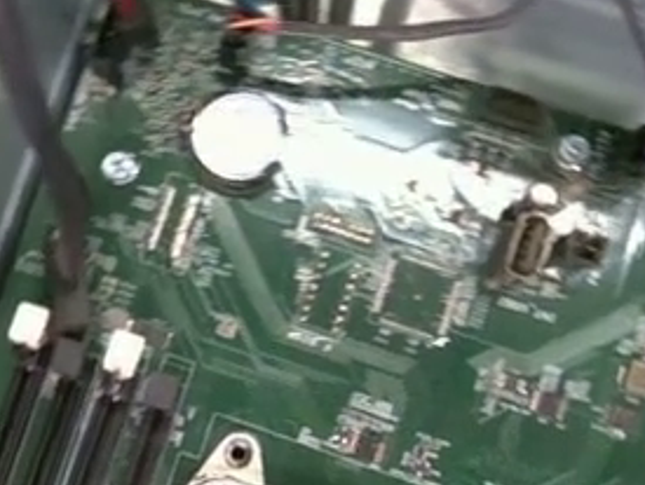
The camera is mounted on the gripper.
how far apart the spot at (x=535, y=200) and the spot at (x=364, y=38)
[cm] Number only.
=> 5.2
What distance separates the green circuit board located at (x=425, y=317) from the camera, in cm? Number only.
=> 20.8
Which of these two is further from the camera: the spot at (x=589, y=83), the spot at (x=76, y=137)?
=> spot at (x=589, y=83)
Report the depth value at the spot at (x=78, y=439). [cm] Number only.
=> 18.6
